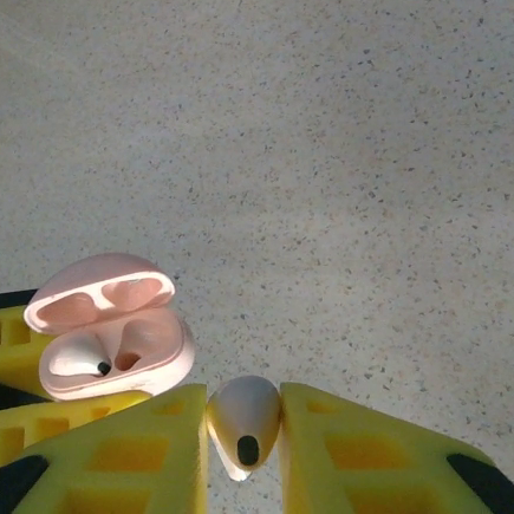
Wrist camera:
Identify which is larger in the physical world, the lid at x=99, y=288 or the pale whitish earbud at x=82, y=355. lid
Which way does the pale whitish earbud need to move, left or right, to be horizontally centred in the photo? right
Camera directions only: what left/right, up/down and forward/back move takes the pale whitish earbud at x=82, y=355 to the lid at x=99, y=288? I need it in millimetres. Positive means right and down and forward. +5, -20, +2
